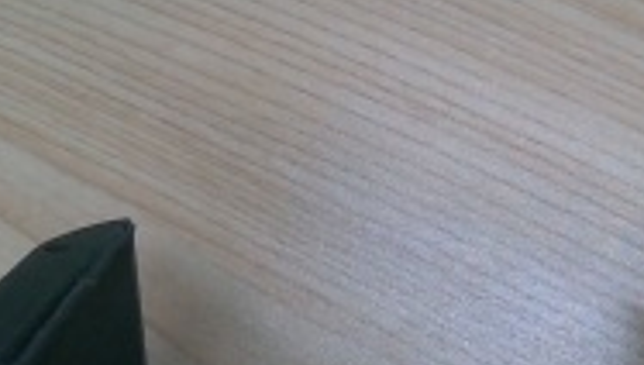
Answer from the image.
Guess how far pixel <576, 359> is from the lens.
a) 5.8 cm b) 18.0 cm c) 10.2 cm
c) 10.2 cm
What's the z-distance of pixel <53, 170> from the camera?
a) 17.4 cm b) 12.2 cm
b) 12.2 cm
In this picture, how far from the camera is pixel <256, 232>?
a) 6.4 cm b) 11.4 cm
b) 11.4 cm
